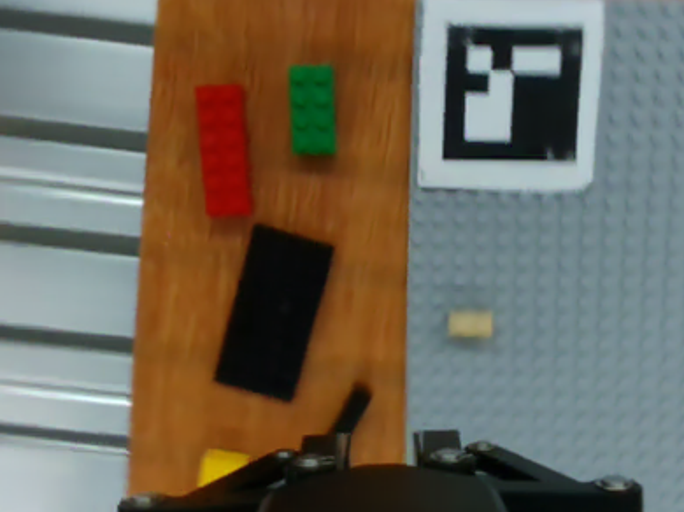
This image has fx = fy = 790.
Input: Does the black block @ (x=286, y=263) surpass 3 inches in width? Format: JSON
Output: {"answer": false}
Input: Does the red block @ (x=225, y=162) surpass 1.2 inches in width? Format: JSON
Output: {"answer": false}
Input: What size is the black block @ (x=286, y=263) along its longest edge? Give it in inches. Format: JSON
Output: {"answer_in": 2.5}
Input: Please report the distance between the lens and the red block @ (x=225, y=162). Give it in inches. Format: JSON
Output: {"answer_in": 11.4}
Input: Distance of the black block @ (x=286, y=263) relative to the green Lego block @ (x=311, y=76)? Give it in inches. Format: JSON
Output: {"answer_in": 2.8}
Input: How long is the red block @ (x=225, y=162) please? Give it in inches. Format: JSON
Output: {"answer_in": 1.9}
